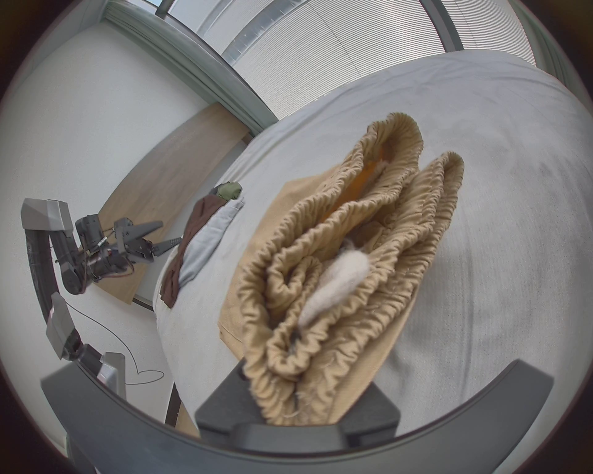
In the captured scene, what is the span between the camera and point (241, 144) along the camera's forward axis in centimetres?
117.7

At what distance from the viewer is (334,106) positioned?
1.507ft

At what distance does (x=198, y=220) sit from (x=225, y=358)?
0.463m

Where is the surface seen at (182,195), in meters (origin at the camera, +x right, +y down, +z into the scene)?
(-0.686, -0.254, 0.823)

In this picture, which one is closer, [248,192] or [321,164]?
[321,164]

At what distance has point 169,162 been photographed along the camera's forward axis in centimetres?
76.3

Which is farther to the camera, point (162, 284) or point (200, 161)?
point (200, 161)

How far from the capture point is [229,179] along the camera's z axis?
2.383ft

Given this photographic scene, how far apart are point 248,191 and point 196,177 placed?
695 mm

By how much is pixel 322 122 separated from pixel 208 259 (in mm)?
507

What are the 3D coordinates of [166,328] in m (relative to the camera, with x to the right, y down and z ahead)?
(-0.372, 0.261, 0.343)

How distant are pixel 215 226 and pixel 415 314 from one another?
0.447 metres

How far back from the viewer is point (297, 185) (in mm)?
231

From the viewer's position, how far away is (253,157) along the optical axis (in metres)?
0.697

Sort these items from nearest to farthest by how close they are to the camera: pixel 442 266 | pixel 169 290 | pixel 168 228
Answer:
pixel 442 266, pixel 169 290, pixel 168 228

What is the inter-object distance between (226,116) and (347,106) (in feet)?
3.763

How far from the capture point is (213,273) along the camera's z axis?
32.3 cm

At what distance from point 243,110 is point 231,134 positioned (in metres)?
0.219

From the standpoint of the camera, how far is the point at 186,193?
842mm

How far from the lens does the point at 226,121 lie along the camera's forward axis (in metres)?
1.052

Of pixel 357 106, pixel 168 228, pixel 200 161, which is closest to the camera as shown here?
pixel 357 106

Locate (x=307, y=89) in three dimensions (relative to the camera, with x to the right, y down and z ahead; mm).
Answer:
(81, -1035, 871)

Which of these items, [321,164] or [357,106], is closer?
[321,164]
